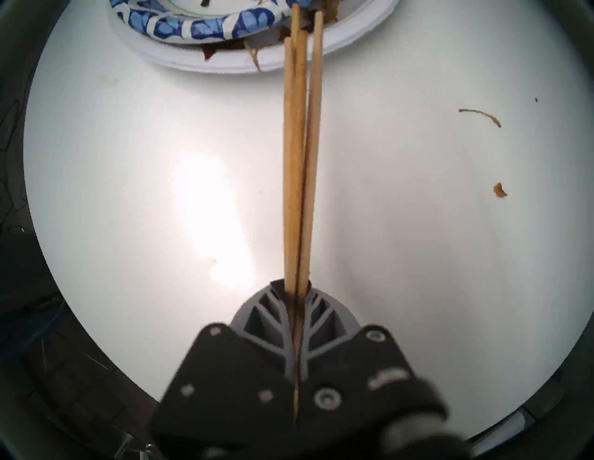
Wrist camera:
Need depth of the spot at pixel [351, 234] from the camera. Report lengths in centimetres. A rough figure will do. 17 centimetres
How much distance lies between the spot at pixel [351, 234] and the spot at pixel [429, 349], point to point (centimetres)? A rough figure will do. 12 centimetres
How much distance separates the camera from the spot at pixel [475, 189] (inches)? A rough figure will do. 6 inches
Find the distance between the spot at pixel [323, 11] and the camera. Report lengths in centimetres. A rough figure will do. 14 centimetres
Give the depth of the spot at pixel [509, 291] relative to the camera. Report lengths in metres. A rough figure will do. 0.17 metres
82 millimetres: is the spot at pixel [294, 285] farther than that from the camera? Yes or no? yes
